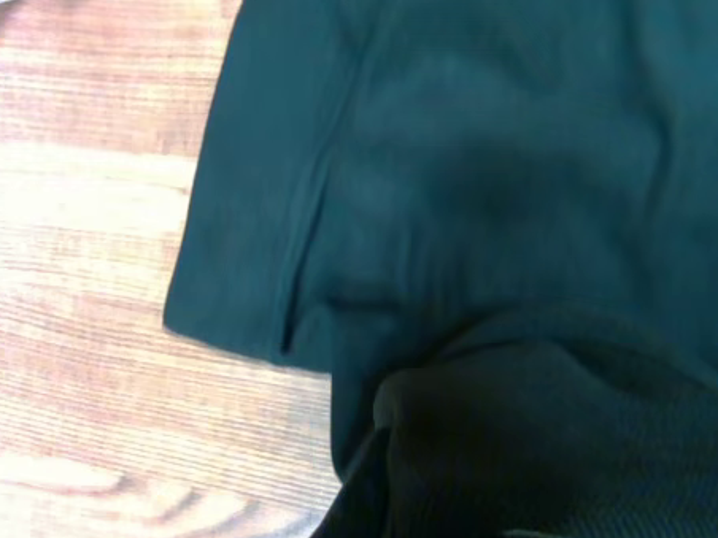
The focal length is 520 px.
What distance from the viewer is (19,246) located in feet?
0.93

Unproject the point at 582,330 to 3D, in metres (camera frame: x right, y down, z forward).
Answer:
(0.093, 0.026, 0.206)

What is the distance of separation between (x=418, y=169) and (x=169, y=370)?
157mm

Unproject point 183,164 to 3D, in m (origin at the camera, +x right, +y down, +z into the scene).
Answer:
(-0.083, -0.050, 0.258)

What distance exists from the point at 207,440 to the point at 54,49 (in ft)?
0.68

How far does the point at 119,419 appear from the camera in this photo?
0.27m

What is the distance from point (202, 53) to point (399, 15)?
0.10 metres

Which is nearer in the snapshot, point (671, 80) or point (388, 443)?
point (388, 443)

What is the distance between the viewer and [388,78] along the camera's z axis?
225 millimetres

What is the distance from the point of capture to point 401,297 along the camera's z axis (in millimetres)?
227

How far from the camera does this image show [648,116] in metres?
0.20

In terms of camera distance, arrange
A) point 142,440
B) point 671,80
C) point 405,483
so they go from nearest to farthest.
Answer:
point 405,483, point 671,80, point 142,440

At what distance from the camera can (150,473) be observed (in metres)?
0.27

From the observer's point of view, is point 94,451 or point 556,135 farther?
point 94,451

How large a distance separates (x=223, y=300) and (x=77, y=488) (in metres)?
0.14

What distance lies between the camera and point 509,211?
0.709 ft

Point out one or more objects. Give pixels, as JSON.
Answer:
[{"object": "cloth", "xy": [571, 448]}]

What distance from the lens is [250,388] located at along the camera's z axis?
10.00 inches
